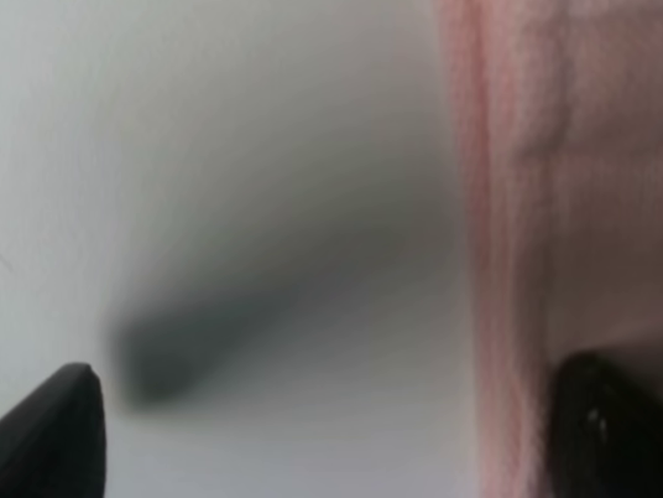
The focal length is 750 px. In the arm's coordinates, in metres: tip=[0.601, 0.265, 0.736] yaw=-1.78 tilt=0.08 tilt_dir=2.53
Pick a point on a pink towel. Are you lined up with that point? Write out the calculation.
Pink towel: pixel (564, 151)
Where the gripper would land: (319, 381)
Offset right in the image ≈ 0.033 m
Offset up in the image ≈ 0.044 m
Image right, in the arm's axes = (cos(yaw), sin(yaw)) = (cos(-1.78), sin(-1.78)) = (-0.208, -0.978)
Image up, in the arm's axes = (-sin(yaw), cos(yaw)) = (0.978, -0.208)
Move = offset right × image right + offset up × image up = 0.033 × (-0.208, -0.978) + 0.044 × (0.978, -0.208) = (0.036, -0.041) m
Target = tip + move = (0.601, 0.265) + (0.036, -0.041) = (0.637, 0.224) m
Distance to move = √(0.036² + (-0.041)²) = 0.055 m
Lined up (within 0.02 m)? 0.055 ≥ 0.02, so no
